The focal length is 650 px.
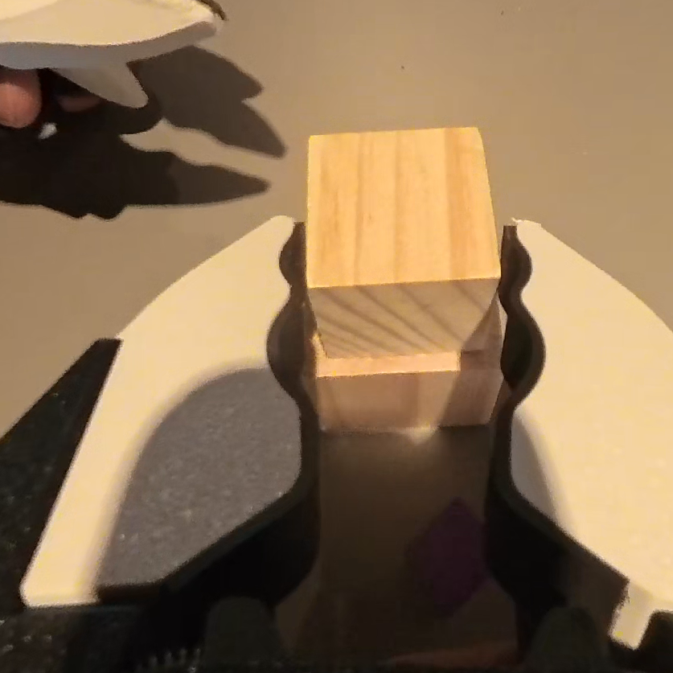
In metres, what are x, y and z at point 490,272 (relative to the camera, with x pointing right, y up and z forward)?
(0.031, 0.013, 0.123)

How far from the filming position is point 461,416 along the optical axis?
0.625ft

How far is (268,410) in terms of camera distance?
82mm

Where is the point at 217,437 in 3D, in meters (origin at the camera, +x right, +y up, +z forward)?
(-0.013, -0.011, 0.080)

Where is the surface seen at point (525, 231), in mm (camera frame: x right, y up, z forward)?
(36, 20, 114)

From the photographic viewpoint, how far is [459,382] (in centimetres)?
16.2

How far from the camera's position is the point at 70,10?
14.4 centimetres

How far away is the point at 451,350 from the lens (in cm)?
15.6

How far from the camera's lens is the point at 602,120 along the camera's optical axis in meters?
0.241

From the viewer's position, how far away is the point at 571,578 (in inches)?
2.67

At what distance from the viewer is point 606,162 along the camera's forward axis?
23.3 centimetres

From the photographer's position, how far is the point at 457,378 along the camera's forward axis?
0.160 meters
